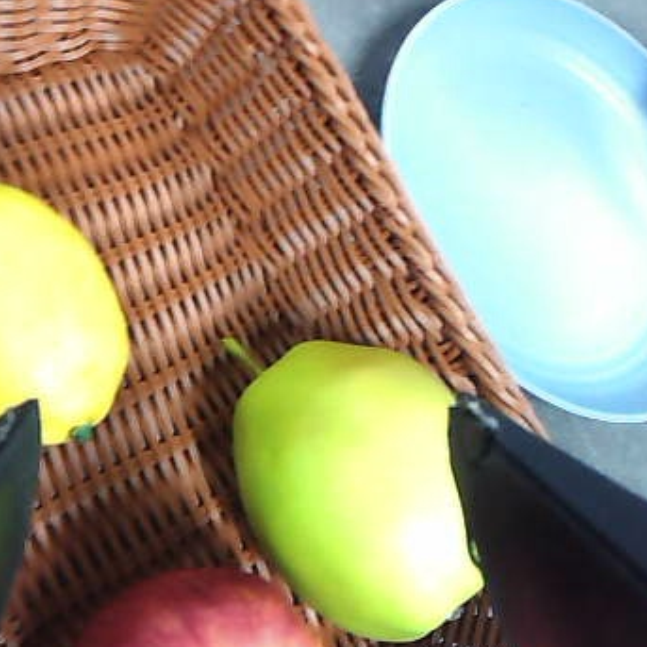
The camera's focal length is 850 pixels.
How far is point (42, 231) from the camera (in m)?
0.234
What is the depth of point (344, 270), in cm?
29.5
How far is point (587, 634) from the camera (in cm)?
9.2
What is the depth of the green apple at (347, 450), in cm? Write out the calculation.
Physical size ≈ 8.6 cm
Opposite edges: (331, 341), (377, 639)
Size in the image = √((377 − 331)² + (639 − 341)²) = 302 px
Depth = focal length × physical size ÷ size in the image = 850 × 8.6 ÷ 302 = 24.2 cm
